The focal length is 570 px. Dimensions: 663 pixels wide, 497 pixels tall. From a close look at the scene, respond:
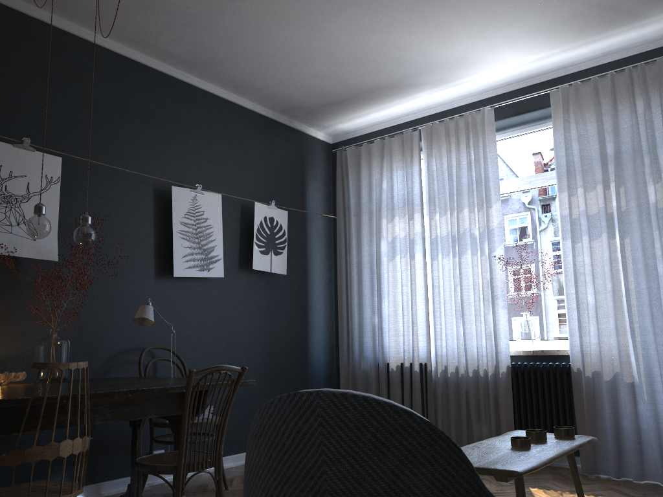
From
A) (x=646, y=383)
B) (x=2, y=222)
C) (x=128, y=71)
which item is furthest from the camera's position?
(x=128, y=71)

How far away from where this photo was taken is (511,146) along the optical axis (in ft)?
16.1

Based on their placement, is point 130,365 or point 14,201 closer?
point 14,201

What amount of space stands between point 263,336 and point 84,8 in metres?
2.72

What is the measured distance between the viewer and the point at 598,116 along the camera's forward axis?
406cm

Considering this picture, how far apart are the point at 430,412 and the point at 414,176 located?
2.01 metres

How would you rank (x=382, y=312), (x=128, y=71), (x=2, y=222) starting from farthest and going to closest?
(x=382, y=312)
(x=128, y=71)
(x=2, y=222)

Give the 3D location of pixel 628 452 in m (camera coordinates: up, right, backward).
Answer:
(-1.27, 1.94, -3.75)

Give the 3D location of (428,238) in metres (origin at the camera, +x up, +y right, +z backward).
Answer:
(0.16, 0.82, -4.85)

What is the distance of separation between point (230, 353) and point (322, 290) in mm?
1303

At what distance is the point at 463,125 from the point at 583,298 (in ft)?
5.66

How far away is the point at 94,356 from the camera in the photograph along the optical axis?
363 centimetres

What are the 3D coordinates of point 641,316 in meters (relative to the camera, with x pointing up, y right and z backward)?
(-0.38, 2.03, -3.77)

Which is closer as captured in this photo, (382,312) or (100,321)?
(100,321)

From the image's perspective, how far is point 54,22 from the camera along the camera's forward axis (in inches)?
144

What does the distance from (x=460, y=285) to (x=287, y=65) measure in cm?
217

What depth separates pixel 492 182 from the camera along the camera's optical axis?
4545mm

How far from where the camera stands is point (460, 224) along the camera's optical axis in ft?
15.2

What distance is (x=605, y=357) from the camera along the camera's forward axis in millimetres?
3865

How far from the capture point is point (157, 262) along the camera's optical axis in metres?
4.08

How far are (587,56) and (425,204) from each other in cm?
165

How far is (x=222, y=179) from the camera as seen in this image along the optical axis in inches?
183

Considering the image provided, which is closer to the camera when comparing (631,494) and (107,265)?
(631,494)
